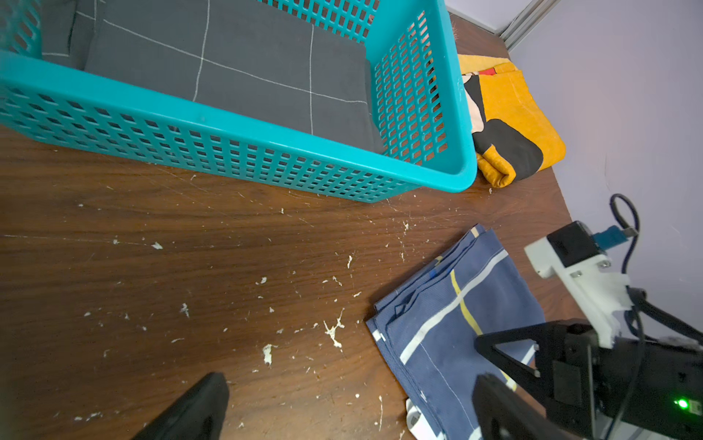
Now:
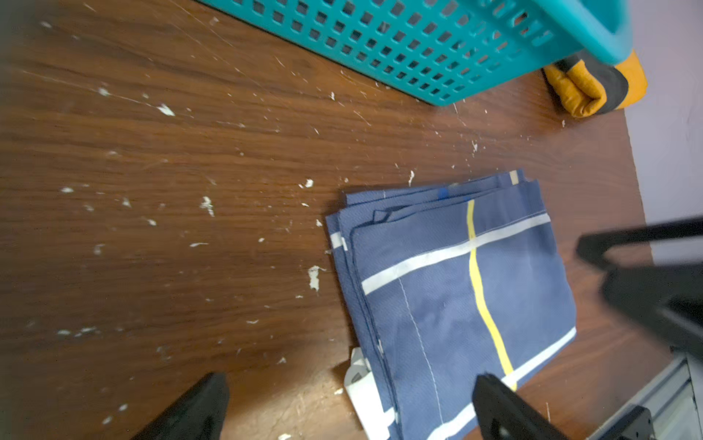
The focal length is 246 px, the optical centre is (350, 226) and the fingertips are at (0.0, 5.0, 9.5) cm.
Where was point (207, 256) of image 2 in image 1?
[183, 348]
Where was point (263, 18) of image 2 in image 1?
[226, 171]
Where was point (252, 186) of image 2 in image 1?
[218, 290]
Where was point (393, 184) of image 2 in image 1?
[335, 269]
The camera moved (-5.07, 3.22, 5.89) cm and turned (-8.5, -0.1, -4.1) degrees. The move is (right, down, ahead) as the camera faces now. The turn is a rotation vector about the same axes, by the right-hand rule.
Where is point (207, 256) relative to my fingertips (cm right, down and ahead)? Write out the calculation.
Match in image 1: (183, 348)
Lens distortion: small, but non-square pixels can throw off triangulation
Estimated depth ≈ 12.9 cm
Right of the camera ≈ -7.5 cm
Down from the camera ≈ 1.4 cm
From the fingertips = (right, down, depth) - fingertips = (-7.5, 1.4, 12.9) - (0.0, 5.0, 9.5) = (-7.5, -3.6, 3.4) cm
Is that point where the fingertips would close? no
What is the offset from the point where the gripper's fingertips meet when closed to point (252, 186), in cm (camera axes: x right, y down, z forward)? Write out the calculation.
Match in image 1: (218, 290)
Lens distortion: small, but non-square pixels can throw off triangulation
Estimated depth ≈ 14.3 cm
Right of the camera = (x - centre x) × depth / focal length = (252 - 350) × 14.3 / 246 = -5.7 cm
Down from the camera = (y - centre y) × depth / focal length = (186 - 226) × 14.3 / 246 = -2.3 cm
From the fingertips = (right, down, depth) - fingertips = (-5.7, -2.3, 14.3) - (0.0, 5.0, 9.5) = (-5.7, -7.3, 4.8) cm
Is that point where the fingertips would close? no
